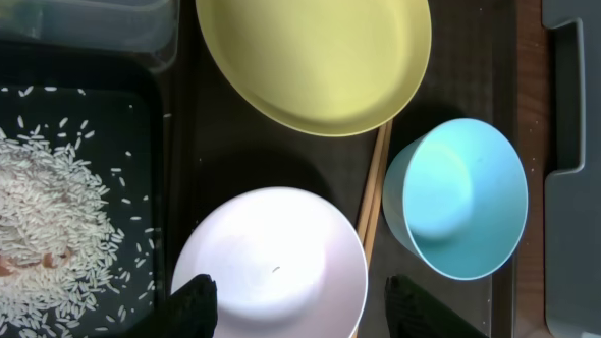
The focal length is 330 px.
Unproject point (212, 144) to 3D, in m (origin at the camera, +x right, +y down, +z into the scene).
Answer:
(-0.062, -0.017, 0.231)

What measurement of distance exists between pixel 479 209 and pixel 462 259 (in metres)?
0.051

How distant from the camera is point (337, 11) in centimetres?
26.5

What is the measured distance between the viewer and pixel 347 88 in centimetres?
26.6

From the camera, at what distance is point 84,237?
20.0 centimetres

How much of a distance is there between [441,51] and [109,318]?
13.16 inches

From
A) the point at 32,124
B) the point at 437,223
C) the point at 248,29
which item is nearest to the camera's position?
the point at 32,124

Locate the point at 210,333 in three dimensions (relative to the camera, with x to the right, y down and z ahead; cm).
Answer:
(-2.6, 4.8, 9.4)

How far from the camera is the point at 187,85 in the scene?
0.228 m

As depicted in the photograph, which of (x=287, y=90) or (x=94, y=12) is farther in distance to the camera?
(x=287, y=90)

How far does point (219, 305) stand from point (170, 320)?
0.168 m

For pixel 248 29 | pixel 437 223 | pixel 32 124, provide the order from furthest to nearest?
1. pixel 437 223
2. pixel 248 29
3. pixel 32 124

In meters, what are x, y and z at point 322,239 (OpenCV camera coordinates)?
(0.016, 0.051, 0.240)

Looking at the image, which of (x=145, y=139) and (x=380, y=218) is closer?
(x=145, y=139)

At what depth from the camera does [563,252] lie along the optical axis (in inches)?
12.54

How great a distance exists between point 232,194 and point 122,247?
7.7 centimetres

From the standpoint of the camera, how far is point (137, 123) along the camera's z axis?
8.50 inches

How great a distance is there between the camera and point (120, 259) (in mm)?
209

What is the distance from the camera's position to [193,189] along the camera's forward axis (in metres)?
0.226

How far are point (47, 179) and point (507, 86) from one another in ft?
1.276

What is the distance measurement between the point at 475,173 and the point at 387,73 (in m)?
0.117

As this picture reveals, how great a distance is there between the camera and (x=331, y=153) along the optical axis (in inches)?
10.28

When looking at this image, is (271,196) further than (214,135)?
No
